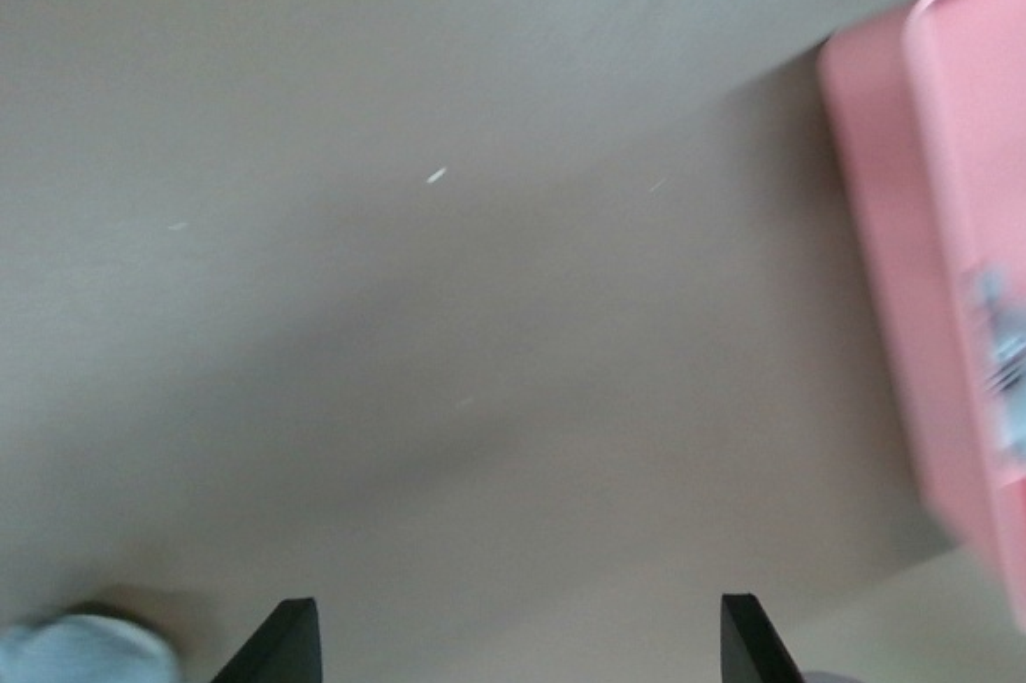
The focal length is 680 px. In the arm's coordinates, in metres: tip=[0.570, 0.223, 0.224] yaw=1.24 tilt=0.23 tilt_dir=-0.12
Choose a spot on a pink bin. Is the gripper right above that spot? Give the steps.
Pink bin: pixel (977, 97)
Spot straight below the gripper: (522, 333)
Gap right in the picture ≈ 0.241 m
Gap up in the picture ≈ 0.122 m
Picture right, in the arm's axes = (cos(yaw), sin(yaw)) = (cos(1.24), sin(1.24)) = (0.325, 0.946)
Picture up, in the arm's axes = (-sin(yaw), cos(yaw)) = (-0.946, 0.325)
Move = gap right * picture right + gap up * picture up = 0.241 * (0.325, 0.946) + 0.122 * (-0.946, 0.325) = (-0.037, 0.268) m
New position = tip + move = (0.570, 0.223) + (-0.037, 0.268) = (0.533, 0.491) m
Distance to move = sqrt((-0.037)^2 + 0.268^2) = 0.271 m
Lined up (within 0.02 m)? 0.271 >= 0.02, so no
